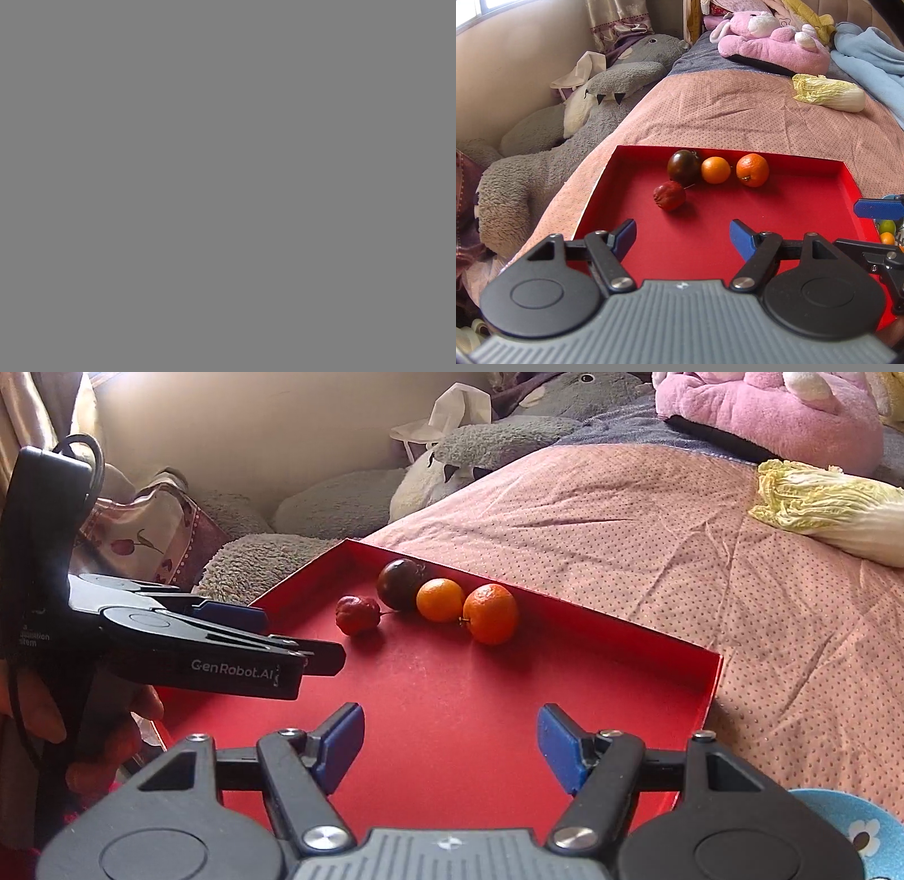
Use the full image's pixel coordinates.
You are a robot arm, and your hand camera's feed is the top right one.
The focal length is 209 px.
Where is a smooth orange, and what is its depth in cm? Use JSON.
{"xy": [716, 170], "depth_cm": 24.1}
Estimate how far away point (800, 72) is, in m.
0.457
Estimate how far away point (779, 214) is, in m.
0.224
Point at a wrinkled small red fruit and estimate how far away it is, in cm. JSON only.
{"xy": [669, 196], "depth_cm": 21.3}
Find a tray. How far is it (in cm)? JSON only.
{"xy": [778, 224], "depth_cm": 21.5}
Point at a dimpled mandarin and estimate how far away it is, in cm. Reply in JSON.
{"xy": [752, 170], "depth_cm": 23.1}
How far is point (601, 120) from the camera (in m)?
0.706
